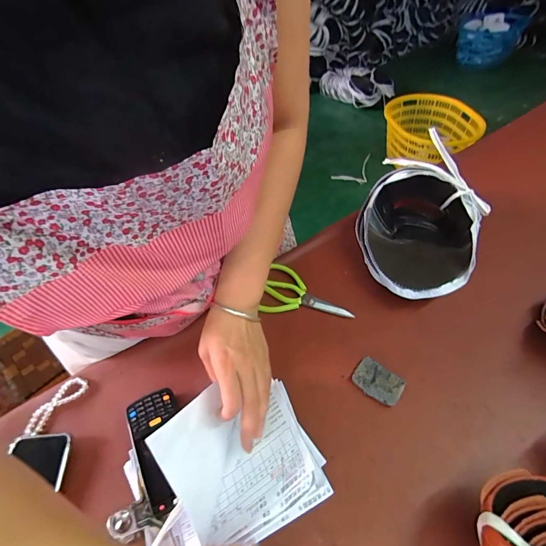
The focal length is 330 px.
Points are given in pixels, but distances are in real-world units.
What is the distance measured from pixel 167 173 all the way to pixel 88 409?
46.0 centimetres

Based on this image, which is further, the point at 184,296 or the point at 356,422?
the point at 356,422

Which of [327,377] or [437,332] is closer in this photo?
[327,377]

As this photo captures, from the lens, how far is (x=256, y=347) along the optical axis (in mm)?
404

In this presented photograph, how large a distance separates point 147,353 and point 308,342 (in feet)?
0.842

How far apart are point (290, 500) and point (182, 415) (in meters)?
0.146

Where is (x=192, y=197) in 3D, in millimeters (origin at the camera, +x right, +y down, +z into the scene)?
(-48, -45, 203)

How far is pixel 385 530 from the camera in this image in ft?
1.242

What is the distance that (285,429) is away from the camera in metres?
0.413

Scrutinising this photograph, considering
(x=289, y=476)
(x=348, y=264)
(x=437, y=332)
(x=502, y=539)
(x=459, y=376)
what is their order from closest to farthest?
(x=502, y=539), (x=289, y=476), (x=459, y=376), (x=437, y=332), (x=348, y=264)

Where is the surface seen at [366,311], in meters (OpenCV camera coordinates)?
(0.161, 0.067, 0.580)

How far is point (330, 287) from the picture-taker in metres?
0.626

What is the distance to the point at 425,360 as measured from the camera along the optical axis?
519 millimetres

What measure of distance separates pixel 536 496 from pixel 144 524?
0.414m

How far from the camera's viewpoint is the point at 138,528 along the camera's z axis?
0.380 metres

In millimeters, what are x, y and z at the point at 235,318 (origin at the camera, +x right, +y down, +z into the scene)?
(-45, 55, 402)

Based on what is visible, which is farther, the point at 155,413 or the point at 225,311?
the point at 155,413

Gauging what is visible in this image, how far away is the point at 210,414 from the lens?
392 millimetres

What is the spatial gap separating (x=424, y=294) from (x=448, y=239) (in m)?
0.168

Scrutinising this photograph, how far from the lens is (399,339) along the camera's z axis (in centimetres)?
54.7

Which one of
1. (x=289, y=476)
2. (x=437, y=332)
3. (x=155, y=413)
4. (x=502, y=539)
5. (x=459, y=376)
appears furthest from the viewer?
(x=437, y=332)

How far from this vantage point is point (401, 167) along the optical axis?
669 mm

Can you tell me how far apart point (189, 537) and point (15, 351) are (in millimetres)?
654
